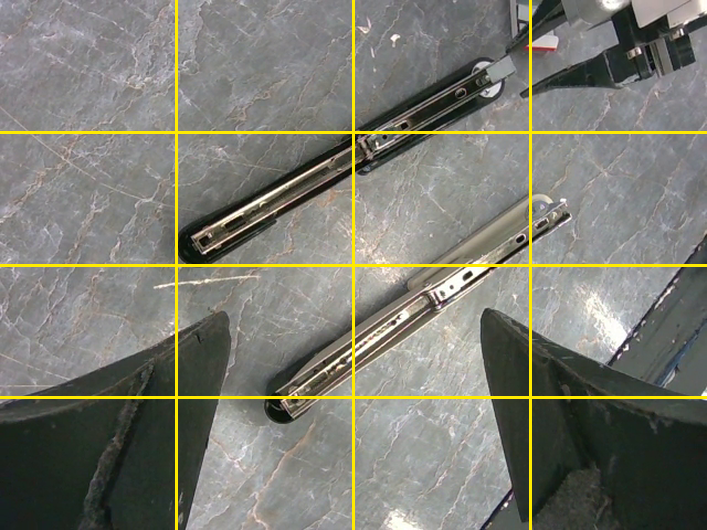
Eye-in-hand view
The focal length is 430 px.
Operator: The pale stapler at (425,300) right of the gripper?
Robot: Yes
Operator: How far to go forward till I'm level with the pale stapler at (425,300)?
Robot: Around 10.8 cm
